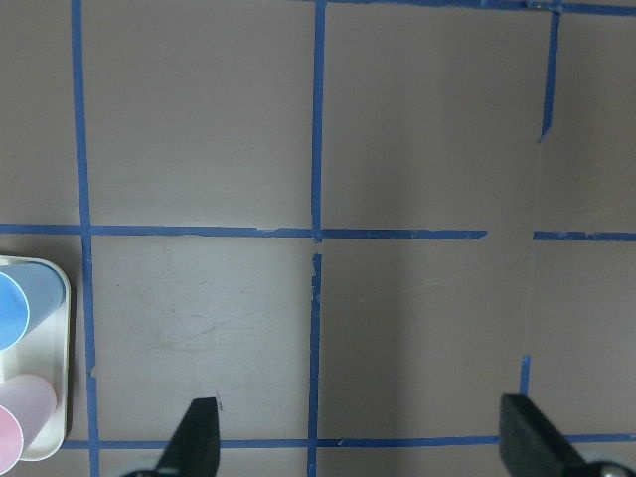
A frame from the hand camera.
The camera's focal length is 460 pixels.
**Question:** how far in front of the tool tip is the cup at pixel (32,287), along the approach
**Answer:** For the fingertips to be even with the cup at pixel (32,287), the arm must advance 0.255 m.

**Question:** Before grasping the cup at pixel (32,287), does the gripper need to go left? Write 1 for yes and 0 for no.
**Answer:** 1

